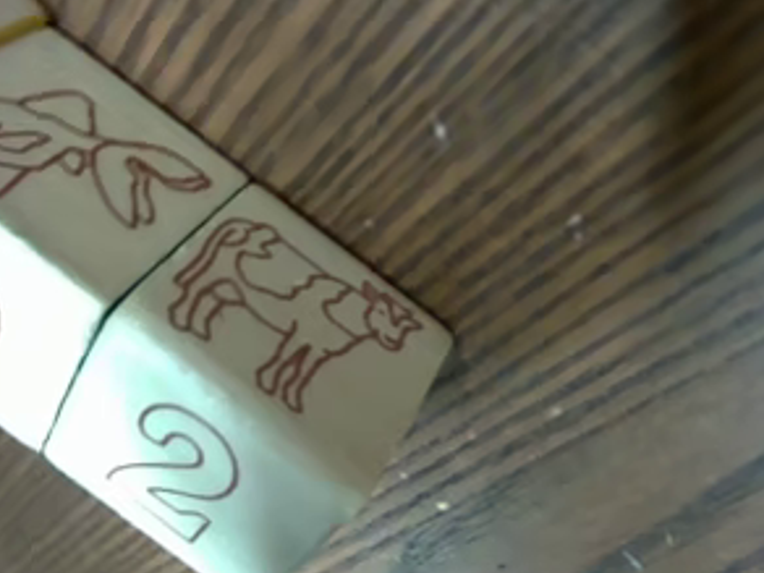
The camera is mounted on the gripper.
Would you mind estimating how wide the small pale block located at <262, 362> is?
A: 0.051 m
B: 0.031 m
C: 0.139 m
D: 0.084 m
B
